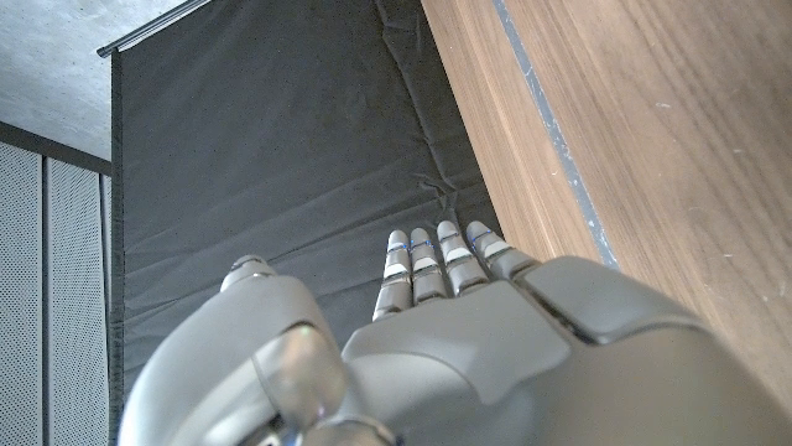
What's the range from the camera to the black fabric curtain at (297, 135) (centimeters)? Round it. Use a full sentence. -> From the lens, the black fabric curtain at (297, 135) is about 63 cm away.
